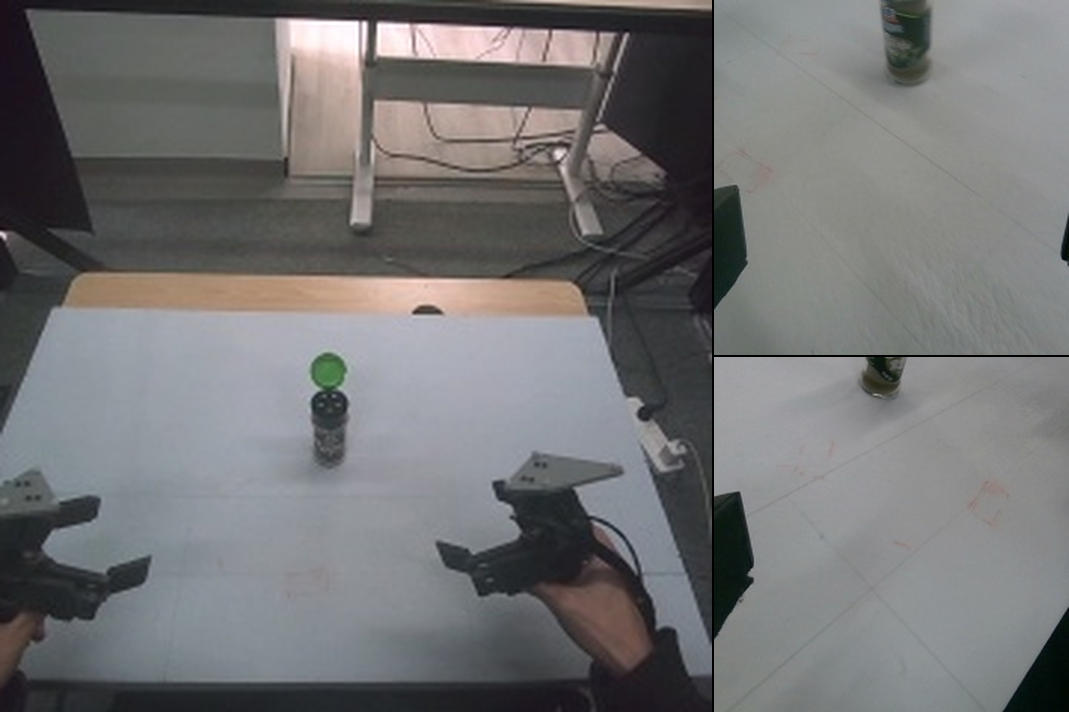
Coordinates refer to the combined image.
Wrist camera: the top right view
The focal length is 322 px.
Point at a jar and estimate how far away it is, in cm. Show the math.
Pixel: (905, 40)
Edge pixels: (884, 43), (930, 43)
Apparent size = 930 - 884 = 46 px
Actual size ≈ 3.6 cm
Distance from the camera = focal length · actual size / apparent size = 322 · 3.6 / 46 = 25.2 cm
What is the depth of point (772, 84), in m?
0.298
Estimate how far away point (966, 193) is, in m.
0.213
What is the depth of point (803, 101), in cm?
28.1
